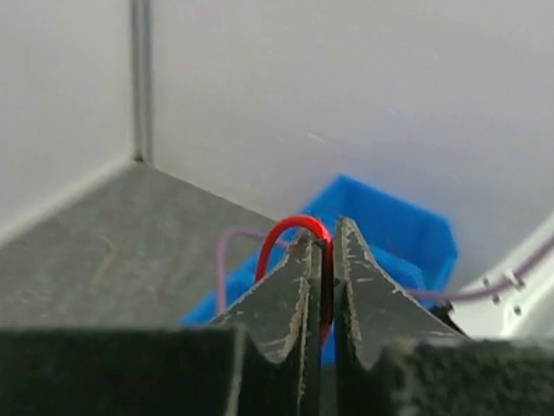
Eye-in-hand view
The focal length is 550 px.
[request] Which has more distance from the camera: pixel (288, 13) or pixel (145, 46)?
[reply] pixel (145, 46)
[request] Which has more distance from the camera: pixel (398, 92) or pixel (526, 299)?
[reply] pixel (398, 92)
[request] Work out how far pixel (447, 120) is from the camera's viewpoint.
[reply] 80.3 centimeters
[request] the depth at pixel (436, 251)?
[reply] 89.9 centimeters
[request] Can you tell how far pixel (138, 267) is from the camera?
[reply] 88.7 centimeters
